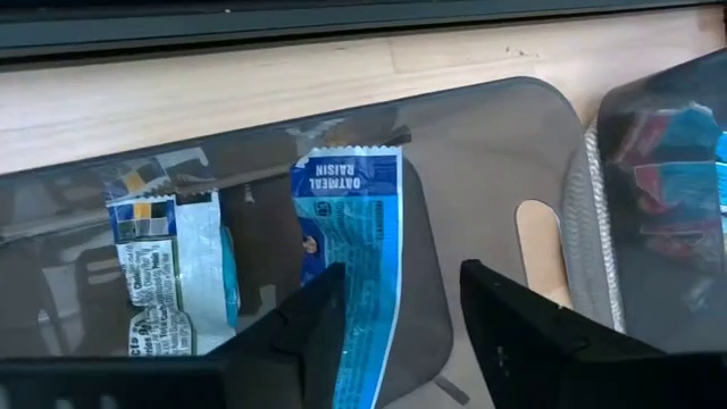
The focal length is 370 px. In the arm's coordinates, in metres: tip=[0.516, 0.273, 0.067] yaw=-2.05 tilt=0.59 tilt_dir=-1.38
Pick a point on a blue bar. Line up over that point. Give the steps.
Blue bar: at (354, 256)
Spot straight below the gripper: (332, 253)
Offset right in the image ~ -0.015 m (measured parallel to the ground, though from here the point appears right of the landing spot)
Offset up in the image ~ 0.006 m
Image right, in the arm's axes = (cos(yaw), sin(yaw)) = (cos(-2.05), sin(-2.05)) = (-0.461, -0.887)
Image up, in the arm's axes = (-sin(yaw), cos(yaw)) = (0.887, -0.461)
Move = offset right * image right + offset up * image up = -0.015 * (-0.461, -0.887) + 0.006 * (0.887, -0.461) = (0.012, 0.011) m
Goal = tip + move = (0.516, 0.273) + (0.012, 0.011) = (0.528, 0.284) m
Length of the move = sqrt(0.012**2 + 0.011**2) = 0.016 m
Already lined up (within 0.02 m)? 0.016 < 0.02, so yes
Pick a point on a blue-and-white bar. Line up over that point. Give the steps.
Blue-and-white bar: at (157, 267)
Spot straight below the gripper: (332, 253)
Offset right in the image ~ -0.066 m
Offset up in the image ~ 0.001 m
Image right, in the arm's axes = (cos(yaw), sin(yaw)) = (cos(-2.05), sin(-2.05)) = (-0.461, -0.887)
Image up, in the arm's axes = (-sin(yaw), cos(yaw)) = (0.887, -0.461)
Move = offset right * image right + offset up * image up = -0.066 * (-0.461, -0.887) + 0.001 * (0.887, -0.461) = (0.031, 0.058) m
Goal = tip + move = (0.516, 0.273) + (0.031, 0.058) = (0.547, 0.331) m
Length of the move = sqrt(0.031**2 + 0.058**2) = 0.066 m
Already lined up (within 0.02 m)? 0.066 >= 0.02, so no
